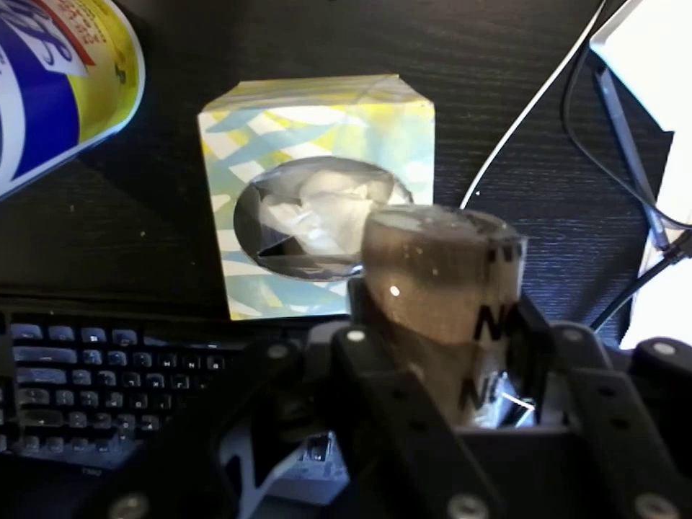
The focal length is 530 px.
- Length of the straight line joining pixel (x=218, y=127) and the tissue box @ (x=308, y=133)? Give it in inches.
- roughly 1.7 inches
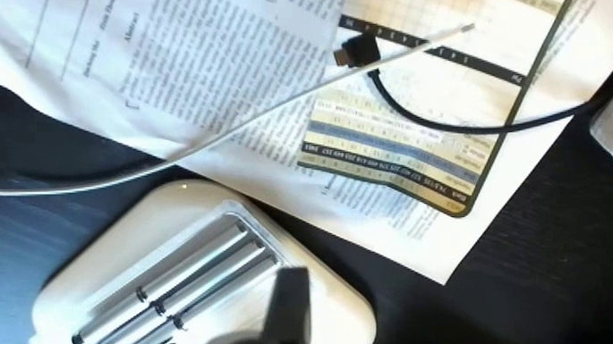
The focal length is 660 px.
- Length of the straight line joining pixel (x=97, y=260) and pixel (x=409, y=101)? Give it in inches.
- roughly 8.0 inches
